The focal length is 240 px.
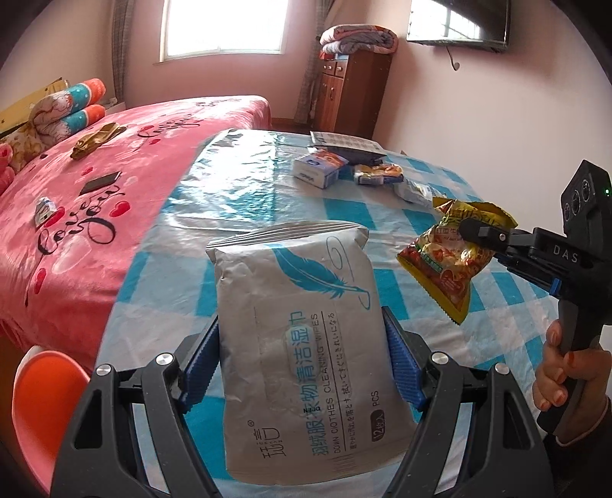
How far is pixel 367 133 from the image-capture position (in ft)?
5.111

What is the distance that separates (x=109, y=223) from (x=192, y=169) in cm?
23.6

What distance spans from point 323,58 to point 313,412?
2391mm

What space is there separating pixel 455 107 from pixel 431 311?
998 mm

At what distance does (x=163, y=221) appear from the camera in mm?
209

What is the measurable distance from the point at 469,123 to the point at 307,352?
40.09 inches

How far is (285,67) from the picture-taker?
6.440 ft

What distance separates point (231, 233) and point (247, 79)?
263.5cm

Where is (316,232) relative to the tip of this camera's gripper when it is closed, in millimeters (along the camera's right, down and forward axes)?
(8, -44, -6)

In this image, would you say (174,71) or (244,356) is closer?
(244,356)

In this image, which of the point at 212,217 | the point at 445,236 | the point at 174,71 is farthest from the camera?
the point at 174,71

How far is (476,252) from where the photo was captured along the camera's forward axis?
0.146m

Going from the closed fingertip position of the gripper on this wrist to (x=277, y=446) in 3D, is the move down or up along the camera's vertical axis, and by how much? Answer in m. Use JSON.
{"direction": "down", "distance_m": 0.044}

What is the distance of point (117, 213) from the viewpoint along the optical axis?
0.361 m

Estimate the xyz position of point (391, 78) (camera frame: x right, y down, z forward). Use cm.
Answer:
(59.9, -114.9, 117.9)

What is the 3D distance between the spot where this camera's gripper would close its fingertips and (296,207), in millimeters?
154

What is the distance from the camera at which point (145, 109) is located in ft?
3.787

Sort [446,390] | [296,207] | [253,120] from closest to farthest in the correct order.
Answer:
[446,390], [296,207], [253,120]

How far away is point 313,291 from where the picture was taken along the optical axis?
10.2 cm

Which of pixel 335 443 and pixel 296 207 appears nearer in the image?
pixel 335 443

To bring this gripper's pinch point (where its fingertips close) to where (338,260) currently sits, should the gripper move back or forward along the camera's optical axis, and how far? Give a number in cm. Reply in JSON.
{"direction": "back", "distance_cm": 2.1}

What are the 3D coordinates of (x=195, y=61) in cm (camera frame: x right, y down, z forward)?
(-117.4, -207.0, 174.5)

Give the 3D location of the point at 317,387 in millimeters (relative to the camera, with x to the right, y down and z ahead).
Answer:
(6, 55, 83)

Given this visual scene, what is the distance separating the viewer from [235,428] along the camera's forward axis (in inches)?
2.92

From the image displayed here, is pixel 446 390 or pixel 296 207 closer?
pixel 446 390

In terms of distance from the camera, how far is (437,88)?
2.590ft

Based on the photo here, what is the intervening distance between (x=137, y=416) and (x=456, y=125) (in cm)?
116.9
